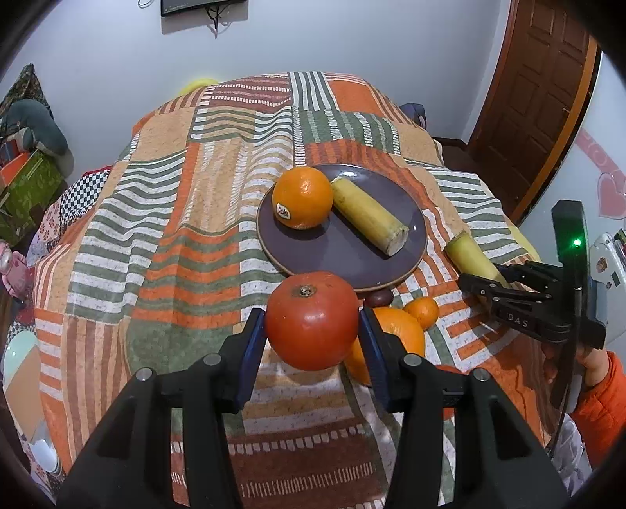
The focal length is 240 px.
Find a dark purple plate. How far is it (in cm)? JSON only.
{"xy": [331, 246], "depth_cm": 24.7}
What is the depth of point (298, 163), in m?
0.35
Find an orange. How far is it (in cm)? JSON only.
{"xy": [303, 193], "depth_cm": 22.4}
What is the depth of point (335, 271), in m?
0.23
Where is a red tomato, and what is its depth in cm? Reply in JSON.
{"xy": [312, 317], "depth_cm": 9.7}
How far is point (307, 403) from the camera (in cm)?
14.9
